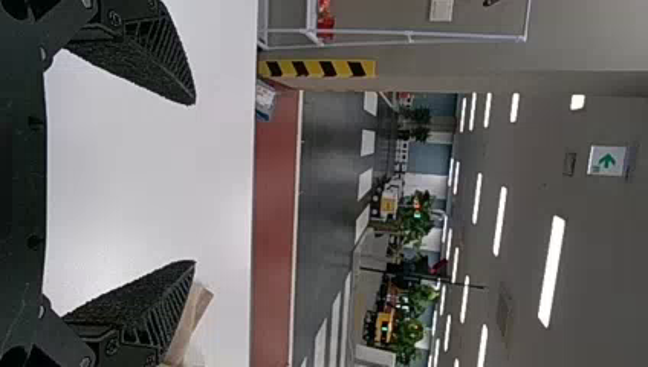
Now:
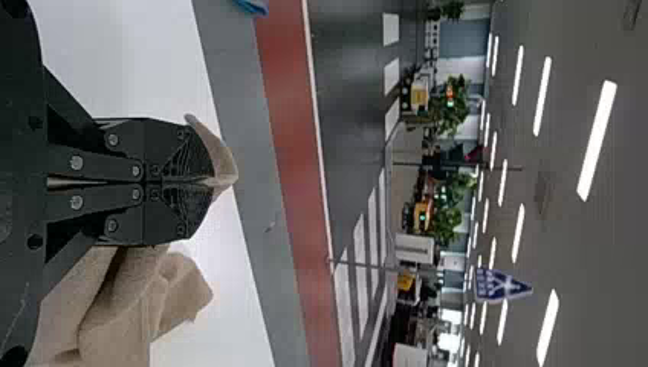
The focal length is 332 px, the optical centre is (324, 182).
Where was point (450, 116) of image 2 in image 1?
[415, 227]
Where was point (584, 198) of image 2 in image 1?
[546, 324]
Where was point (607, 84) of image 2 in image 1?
[556, 219]
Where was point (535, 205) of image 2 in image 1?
[498, 327]
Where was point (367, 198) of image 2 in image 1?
[332, 301]
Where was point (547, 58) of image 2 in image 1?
[504, 188]
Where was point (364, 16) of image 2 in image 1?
[347, 129]
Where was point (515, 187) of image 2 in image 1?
[477, 305]
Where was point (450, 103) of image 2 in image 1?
[416, 215]
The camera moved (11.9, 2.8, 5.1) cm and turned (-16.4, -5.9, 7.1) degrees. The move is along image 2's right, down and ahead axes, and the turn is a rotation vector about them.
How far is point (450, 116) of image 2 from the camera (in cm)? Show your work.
Same point in image 1: (415, 227)
Lens distortion: small
Without the rotation = (415, 227) rotated by (16.4, 5.9, -7.1) degrees = (453, 117)
Shift in x = 453 - 450 = 3 px, too small to triangulate
Estimated depth ≈ 862.1 cm
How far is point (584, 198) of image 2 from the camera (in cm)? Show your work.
Same point in image 1: (546, 324)
Lens distortion: small
Without the rotation = (546, 324) rotated by (16.4, 5.9, -7.1) degrees = (592, 198)
Shift in x = 592 - 584 = 8 px, too small to triangulate
Estimated depth ≈ 359.1 cm
